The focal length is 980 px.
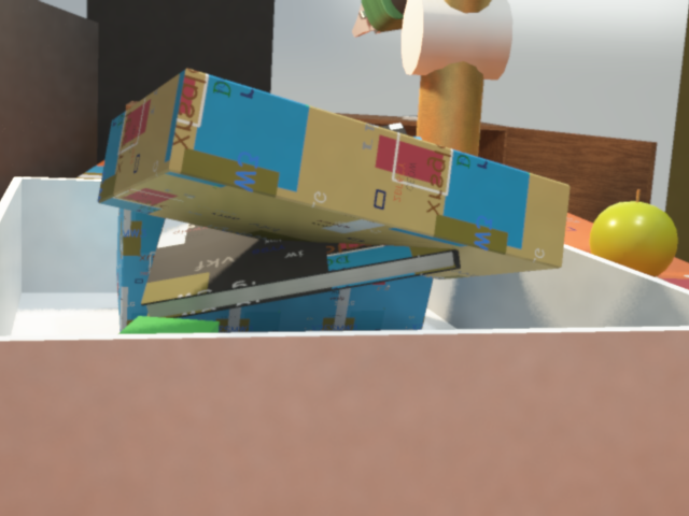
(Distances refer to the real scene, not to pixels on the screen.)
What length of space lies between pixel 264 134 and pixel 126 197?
0.072 meters

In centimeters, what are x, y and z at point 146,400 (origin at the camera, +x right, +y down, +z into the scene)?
(-5.3, 3.8, 26.4)

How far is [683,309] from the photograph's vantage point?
0.365 metres

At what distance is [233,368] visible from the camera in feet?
0.880

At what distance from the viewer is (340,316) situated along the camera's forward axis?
0.560 m

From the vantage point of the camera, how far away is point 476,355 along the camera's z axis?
0.287m

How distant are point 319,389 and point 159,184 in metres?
0.117

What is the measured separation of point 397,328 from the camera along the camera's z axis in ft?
1.882

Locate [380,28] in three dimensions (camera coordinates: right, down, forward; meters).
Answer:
(0.042, -0.268, 1.140)

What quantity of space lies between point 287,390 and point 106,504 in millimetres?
57

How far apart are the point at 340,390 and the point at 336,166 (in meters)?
0.110

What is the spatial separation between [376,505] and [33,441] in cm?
9.8

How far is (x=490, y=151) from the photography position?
2070 mm

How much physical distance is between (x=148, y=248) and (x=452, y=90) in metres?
0.400

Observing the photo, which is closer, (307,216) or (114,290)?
(307,216)

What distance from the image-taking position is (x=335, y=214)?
36.3 cm

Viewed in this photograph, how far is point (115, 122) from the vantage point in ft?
1.339

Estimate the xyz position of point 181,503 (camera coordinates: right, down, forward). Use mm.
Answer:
(-45, 68, 272)

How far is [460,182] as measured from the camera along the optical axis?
0.388m
